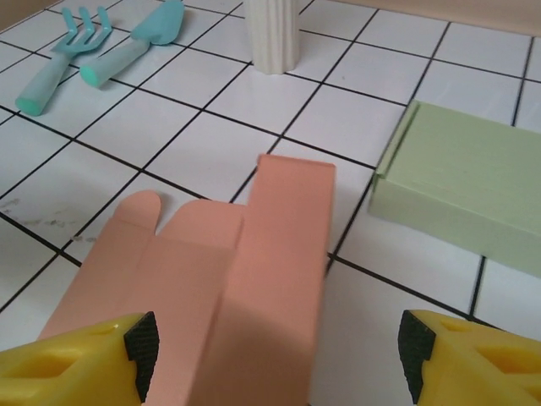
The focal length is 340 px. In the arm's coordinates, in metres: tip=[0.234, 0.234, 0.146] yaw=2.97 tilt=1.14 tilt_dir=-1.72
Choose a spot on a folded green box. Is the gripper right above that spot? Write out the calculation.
Folded green box: at (469, 181)
Where the gripper would land: (283, 359)
Gap right in the image: about 0.135 m
Gap up in the image: about 0.132 m
Image right, in the arm's axes = (cos(yaw), sin(yaw)) = (cos(2.97), sin(2.97)) = (-0.985, 0.171)
Image up, in the arm's axes = (-sin(yaw), cos(yaw)) = (-0.171, -0.985)
Move = gap right * image right + gap up * image up = 0.135 * (-0.985, 0.171) + 0.132 * (-0.171, -0.985) = (-0.156, -0.107) m
New position = tip + move = (0.234, 0.234) + (-0.156, -0.107) = (0.078, 0.127) m
Distance to move = sqrt((-0.156)^2 + (-0.107)^2) = 0.189 m
Lined up (within 0.02 m)? 0.189 >= 0.02, so no
